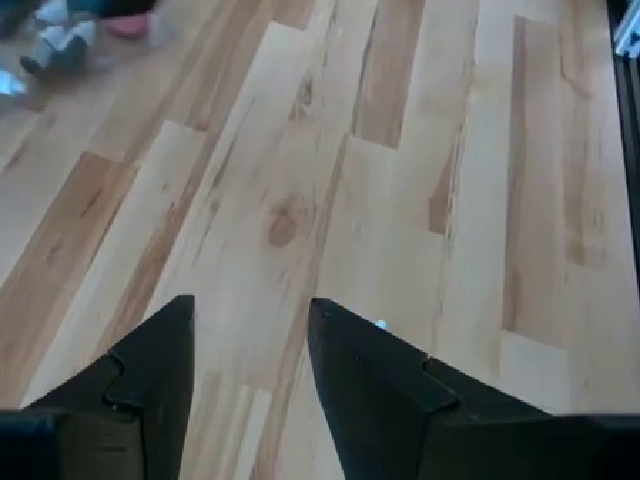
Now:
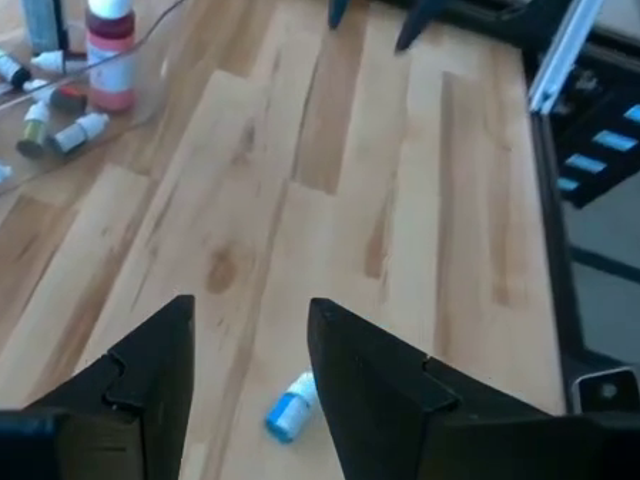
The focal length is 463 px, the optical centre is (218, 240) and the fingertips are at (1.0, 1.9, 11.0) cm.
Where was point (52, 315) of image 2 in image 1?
[118, 267]
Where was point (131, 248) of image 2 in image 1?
[192, 202]
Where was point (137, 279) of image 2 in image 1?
[199, 233]
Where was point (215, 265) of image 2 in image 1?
[276, 219]
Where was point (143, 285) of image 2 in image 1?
[204, 238]
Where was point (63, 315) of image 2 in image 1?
[129, 266]
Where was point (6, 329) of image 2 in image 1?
[75, 280]
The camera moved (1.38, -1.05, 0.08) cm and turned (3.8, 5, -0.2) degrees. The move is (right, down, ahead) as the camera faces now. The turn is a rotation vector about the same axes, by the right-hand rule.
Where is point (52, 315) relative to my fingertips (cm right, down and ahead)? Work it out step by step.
In image 1: (118, 267)
Lens distortion: small
Without the rotation = (118, 267) rotated by (-3.8, -5, 0.2) degrees = (74, 299)
Parallax in x = 74 - 52 = 22 px
Pixels from centre = 74 - 218 = -144 px
Depth = (focal length * move right - pixels from centre * move ahead) / parallax = (463 * 1.38 - (-144) * 0.08) / 22 = (638.94 - (-11.52)) / 22 = 650.46 / 22 = 29.6 cm
Right of the camera = (x - centre x) * depth / focal length = (52 - 218) * 29.6 / 463 = -10.6 cm
Down from the camera = (y - centre y) * depth / focal length = (315 - 240) * 29.6 / 463 = 4.8 cm
From the fingertips = (right, down, depth) - fingertips = (-10.6, 4.8, 29.6) - (1.0, 1.9, 11.0) = (-11.6, 2.9, 18.6) cm
Between the fingers? no
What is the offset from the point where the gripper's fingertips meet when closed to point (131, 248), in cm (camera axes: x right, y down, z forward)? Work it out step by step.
In image 1: (192, 202)
Lens distortion: small
Without the rotation = (192, 202) rotated by (-3.8, -5, 0.2) degrees = (151, 232)
Parallax in x = 151 - 131 = 20 px
Pixels from centre = 151 - 218 = -67 px
Depth = (focal length * move right - pixels from centre * move ahead) / parallax = (463 * 1.38 - (-67) * 0.08) / 20 = (638.94 - (-5.36)) / 20 = 644.3 / 20 = 32.2 cm
Right of the camera = (x - centre x) * depth / focal length = (131 - 218) * 32.2 / 463 = -6.1 cm
Down from the camera = (y - centre y) * depth / focal length = (248 - 240) * 32.2 / 463 = 0.6 cm
From the fingertips = (right, down, depth) - fingertips = (-6.1, 0.6, 32.2) - (1.0, 1.9, 11.0) = (-7.1, -1.3, 21.2) cm
Between the fingers? no
